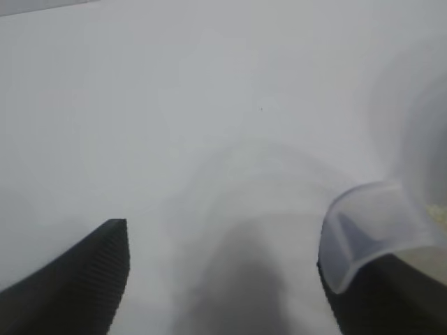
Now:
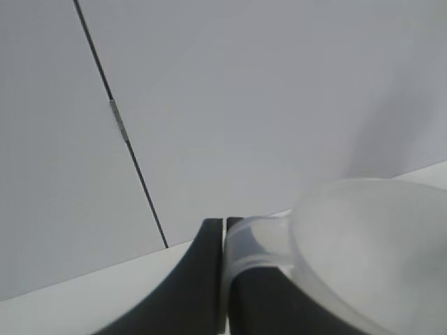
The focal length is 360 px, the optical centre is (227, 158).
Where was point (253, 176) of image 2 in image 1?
out of view
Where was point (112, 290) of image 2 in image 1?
[103, 19]
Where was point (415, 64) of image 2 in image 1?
out of view
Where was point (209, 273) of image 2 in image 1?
on the gripper
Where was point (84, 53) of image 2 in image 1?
out of view
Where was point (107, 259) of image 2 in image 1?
out of view
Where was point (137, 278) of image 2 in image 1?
[135, 11]
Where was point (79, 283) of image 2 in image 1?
[62, 10]
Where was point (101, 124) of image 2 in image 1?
out of view
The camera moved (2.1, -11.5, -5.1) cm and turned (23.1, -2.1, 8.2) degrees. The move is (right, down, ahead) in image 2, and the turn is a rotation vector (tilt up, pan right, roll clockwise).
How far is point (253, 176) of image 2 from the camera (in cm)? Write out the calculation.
Same point in image 1: out of view, so can't triangulate
Depth ≈ 41.6 cm
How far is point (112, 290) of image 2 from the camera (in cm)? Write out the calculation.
Same point in image 1: (103, 19)
Lens distortion: small
Corrected for the turn = (103, 19) rotated by (-23.1, 2.1, -8.2) degrees = (117, 187)
Disparity in y = 187 − 290 = -103 px
Pixels from centre = 187 − 158 = 29 px
Depth = (focal length × move down − pixels from centre × move ahead) / disparity = (360 × (-11.5) − 29 × (-5.1)) / (-103) = (-4140 − (-147.9)) / (-103) = -3992.1 / (-103) = 38.8 cm
